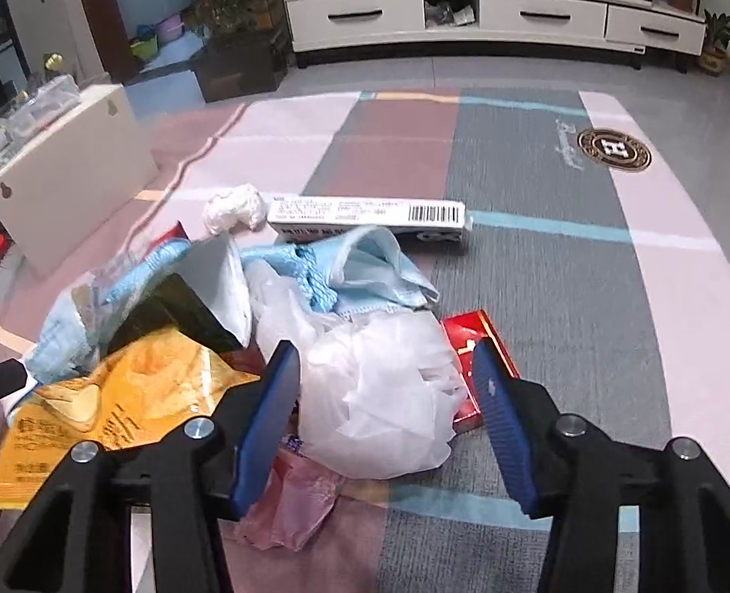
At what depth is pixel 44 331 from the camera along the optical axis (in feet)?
0.607

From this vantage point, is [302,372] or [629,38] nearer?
[302,372]

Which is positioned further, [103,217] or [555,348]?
[103,217]

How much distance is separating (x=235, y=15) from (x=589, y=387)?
210.1 centimetres

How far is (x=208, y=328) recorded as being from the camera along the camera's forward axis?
0.501ft

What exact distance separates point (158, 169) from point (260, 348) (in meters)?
0.347

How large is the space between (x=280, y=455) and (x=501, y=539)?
0.111 meters

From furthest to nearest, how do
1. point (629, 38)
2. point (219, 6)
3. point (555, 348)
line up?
point (219, 6), point (629, 38), point (555, 348)

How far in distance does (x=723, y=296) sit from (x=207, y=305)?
330 mm

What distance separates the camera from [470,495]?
0.591 feet

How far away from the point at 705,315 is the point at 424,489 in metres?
0.220

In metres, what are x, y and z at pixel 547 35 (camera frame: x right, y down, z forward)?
(0.804, -1.130, 1.395)

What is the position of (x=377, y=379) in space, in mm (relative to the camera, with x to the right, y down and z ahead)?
(4, 29, 143)

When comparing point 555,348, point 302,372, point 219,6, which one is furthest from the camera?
point 219,6

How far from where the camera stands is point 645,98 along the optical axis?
1.219 metres

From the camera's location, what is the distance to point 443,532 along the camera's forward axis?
0.171 m

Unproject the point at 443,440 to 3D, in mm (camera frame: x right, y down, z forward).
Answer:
(30, 57, 152)

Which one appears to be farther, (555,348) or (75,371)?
(555,348)

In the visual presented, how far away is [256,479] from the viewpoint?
0.077m

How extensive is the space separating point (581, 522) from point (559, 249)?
25.1cm

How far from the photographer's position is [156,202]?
37.3 centimetres

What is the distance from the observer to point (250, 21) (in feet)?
5.221

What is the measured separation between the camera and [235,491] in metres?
0.067
